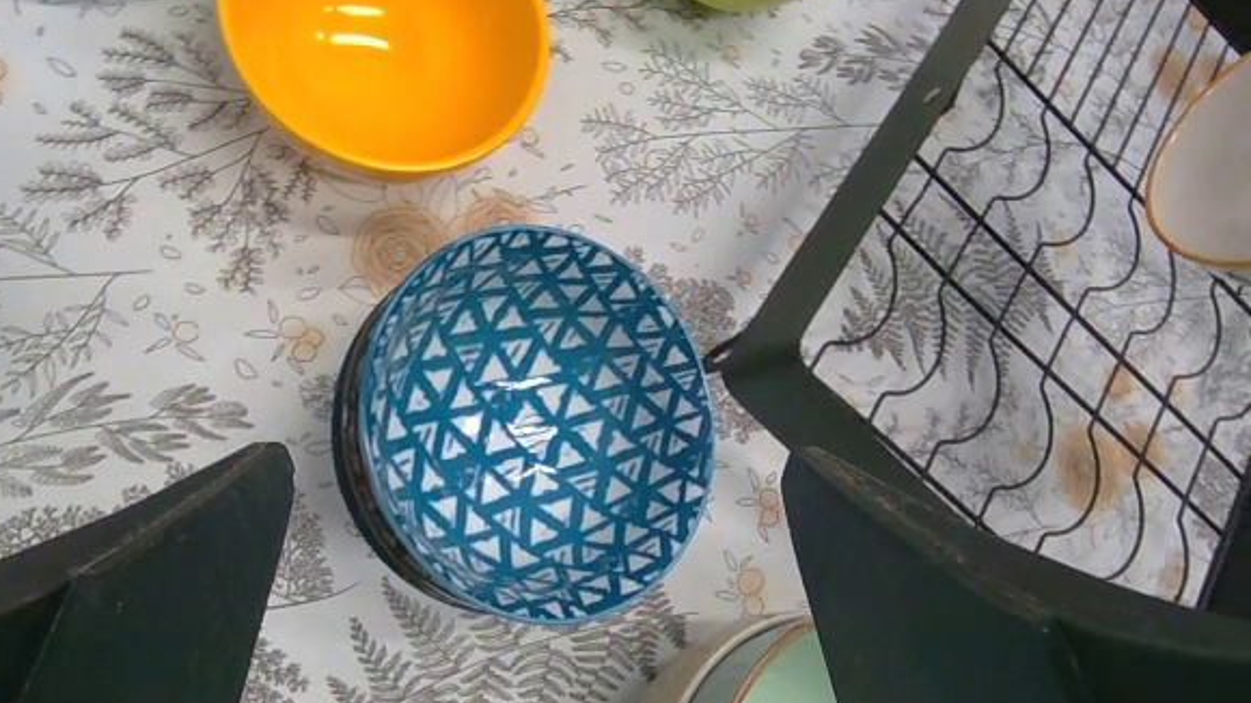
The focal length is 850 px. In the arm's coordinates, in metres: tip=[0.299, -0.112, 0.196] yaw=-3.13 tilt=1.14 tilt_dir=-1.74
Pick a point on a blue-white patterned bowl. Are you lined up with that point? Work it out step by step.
Blue-white patterned bowl: at (533, 440)
Spot straight below the gripper: (400, 502)
Error right in the picture ≈ 0.050 m
Error up in the picture ≈ 0.023 m
Picture right, in the arm's axes = (cos(yaw), sin(yaw)) = (cos(-3.13), sin(-3.13)) = (-1.000, -0.012)
Picture up, in the arm's axes = (-sin(yaw), cos(yaw)) = (0.012, -1.000)
Move = error right × picture right + error up × picture up = 0.050 × (-1.000, -0.012) + 0.023 × (0.012, -1.000) = (-0.050, -0.024) m
New position = tip + move = (0.299, -0.112) + (-0.050, -0.024) = (0.249, -0.136) m
Distance to move = √((-0.050)² + (-0.024)²) = 0.055 m
Lined up (within 0.02 m)? 0.055 ≥ 0.02, so no
